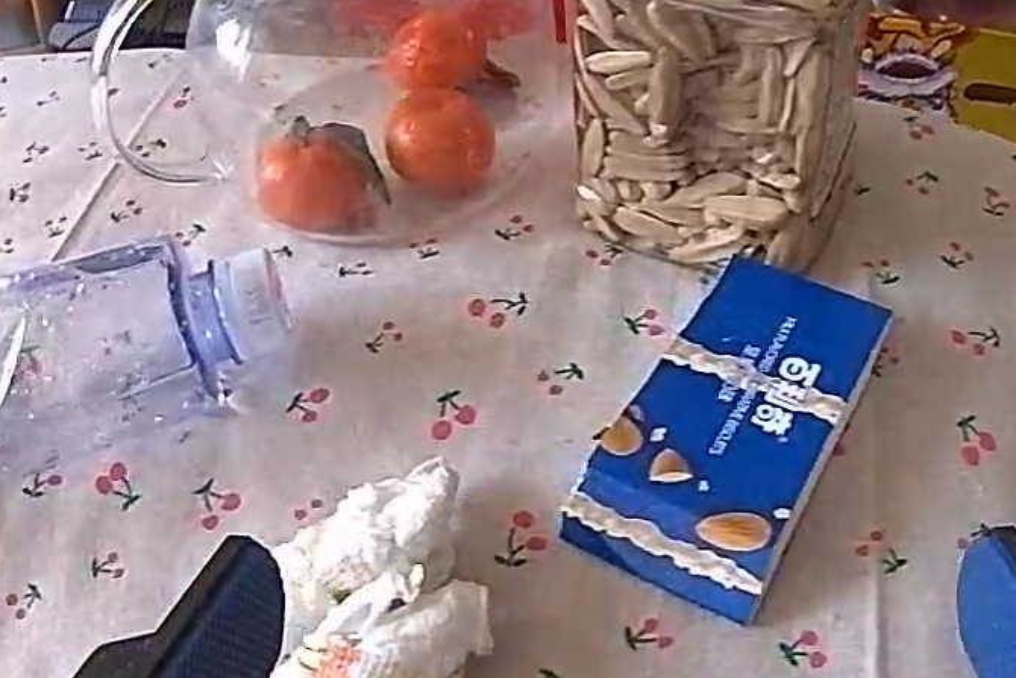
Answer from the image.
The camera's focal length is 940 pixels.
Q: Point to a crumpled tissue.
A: 369,662
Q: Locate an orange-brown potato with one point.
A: no orange-brown potato visible
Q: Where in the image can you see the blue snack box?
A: 740,449
